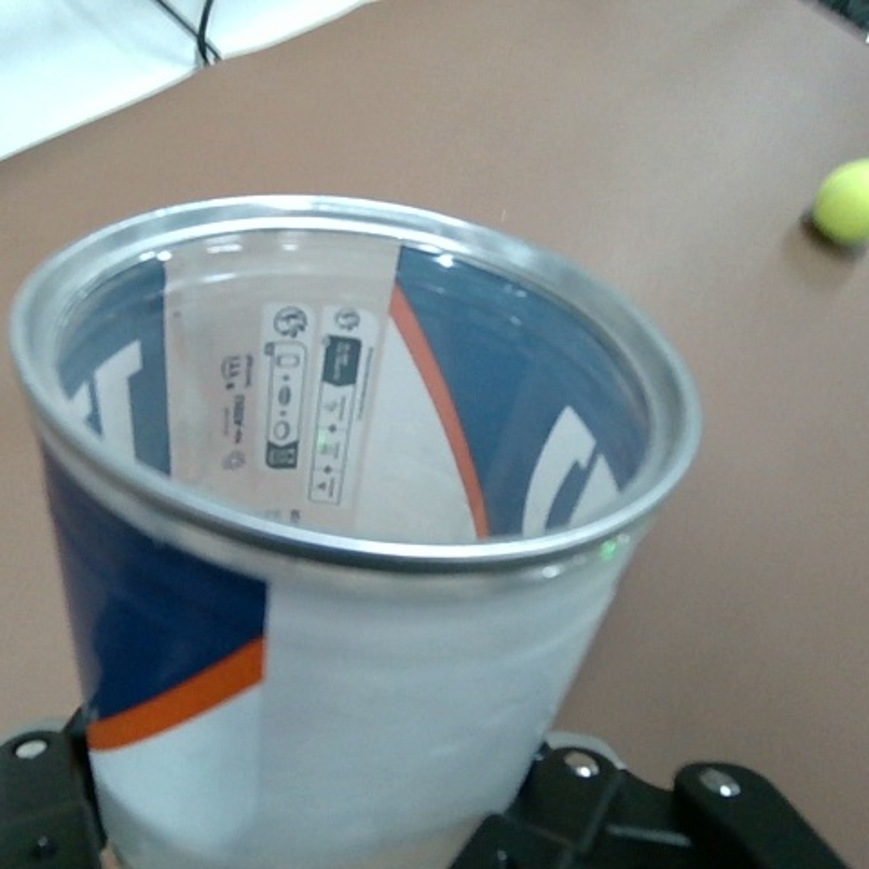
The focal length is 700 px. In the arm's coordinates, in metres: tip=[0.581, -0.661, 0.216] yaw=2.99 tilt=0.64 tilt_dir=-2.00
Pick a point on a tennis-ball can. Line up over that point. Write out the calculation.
Tennis-ball can: at (348, 545)
Spot straight below the gripper: (309, 707)
Error right in the image ≈ -0.010 m (measured in the arm's xy plane; from this camera angle, the point appears right of the landing spot)
Error up in the image ≈ -0.002 m
Image right, in the arm's axes = (cos(yaw), sin(yaw)) = (cos(2.99), sin(2.99)) = (-0.989, 0.151)
Image up, in the arm's axes = (-sin(yaw), cos(yaw)) = (-0.151, -0.989)
Move = error right · image right + error up · image up = -0.010 · (-0.989, 0.151) + (-0.002) · (-0.151, -0.989) = (0.010, 0.000) m
Goal = tip + move = (0.581, -0.661) + (0.010, 0.000) = (0.591, -0.661) m
Length of the move = √(0.010² + 0.000²) = 0.010 m
Lined up already (within 0.02 m)? 0.010 < 0.02, so yes
